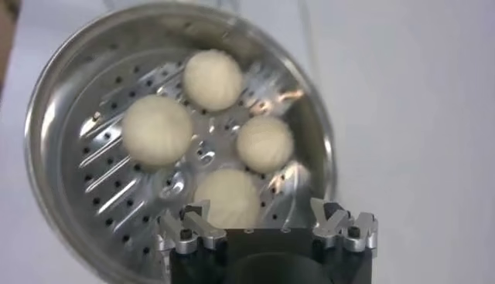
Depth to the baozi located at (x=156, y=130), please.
around 25.0 centimetres

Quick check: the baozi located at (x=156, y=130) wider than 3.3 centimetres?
yep

